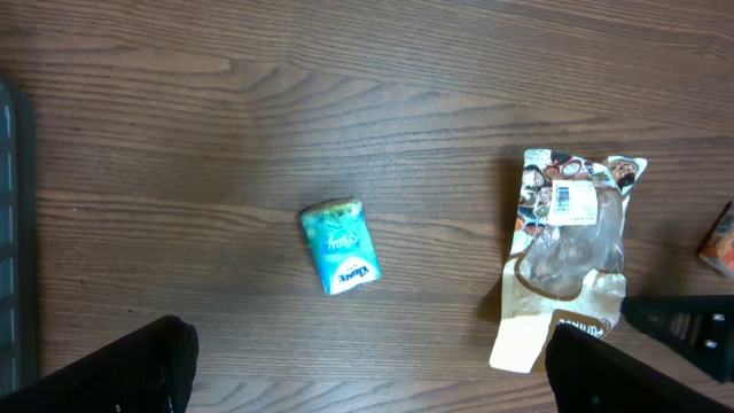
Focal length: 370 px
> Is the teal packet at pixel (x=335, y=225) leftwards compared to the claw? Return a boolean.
True
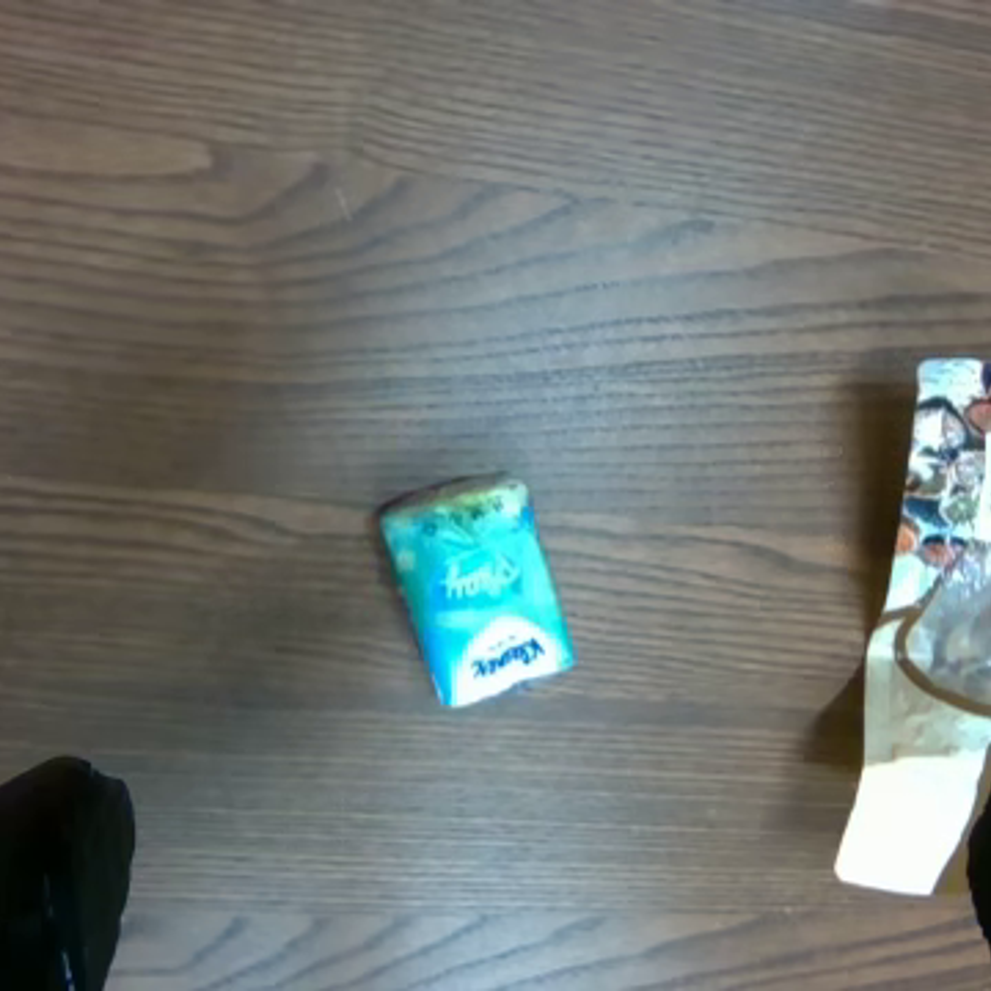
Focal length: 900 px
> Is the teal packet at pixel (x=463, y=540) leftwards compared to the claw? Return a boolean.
True
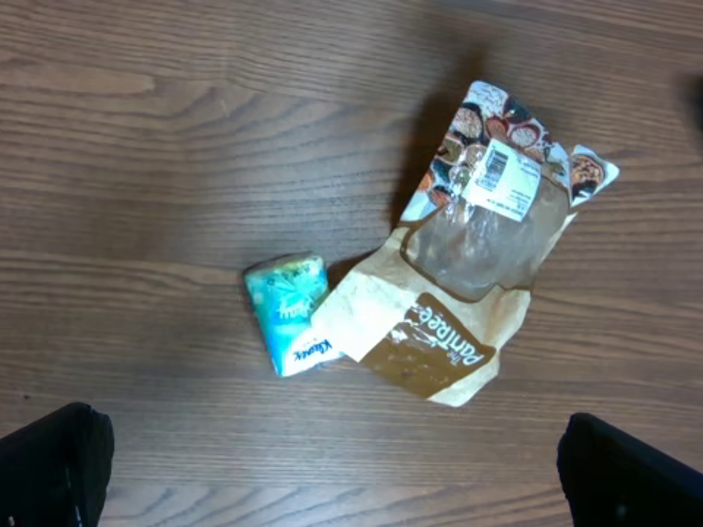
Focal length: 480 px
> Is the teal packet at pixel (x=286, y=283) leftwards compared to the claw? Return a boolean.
True
